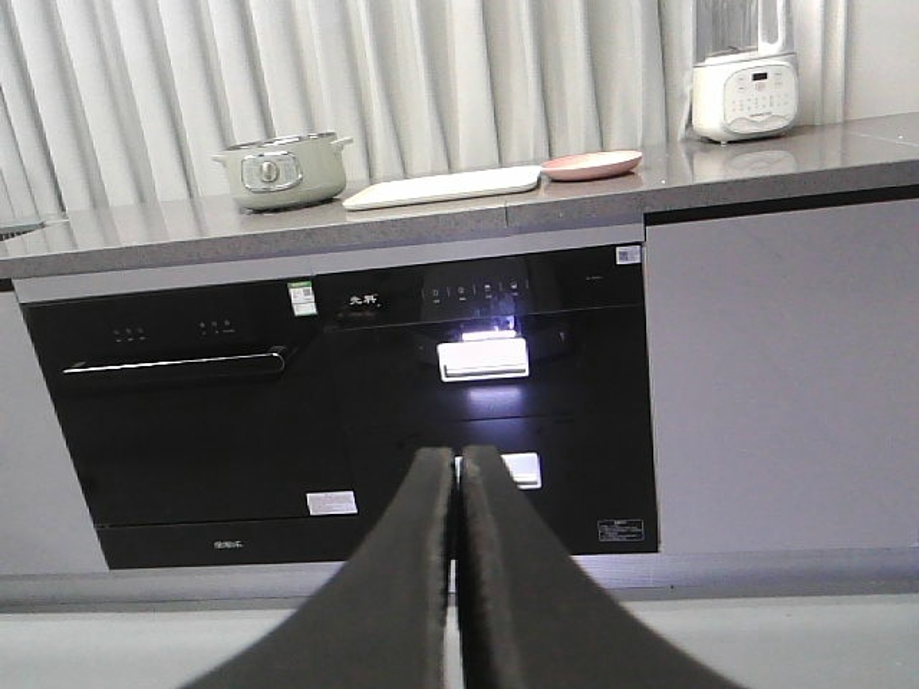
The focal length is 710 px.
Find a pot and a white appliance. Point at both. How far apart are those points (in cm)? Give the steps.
Pot: at (285, 171), depth ≈ 143.0 cm
White appliance: at (744, 72), depth ≈ 146.9 cm
Offset in the image plane ≈ 95.8 cm
Depth offset = 146.9 − 143.0 = 3.9 cm
Straight-line distance = √(offset in the image plane² + depth offset²) = √(95.8² + 3.9²) = 95.9 cm
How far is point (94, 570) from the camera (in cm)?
160.4
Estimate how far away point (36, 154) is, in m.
1.983
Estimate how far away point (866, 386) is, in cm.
123.7
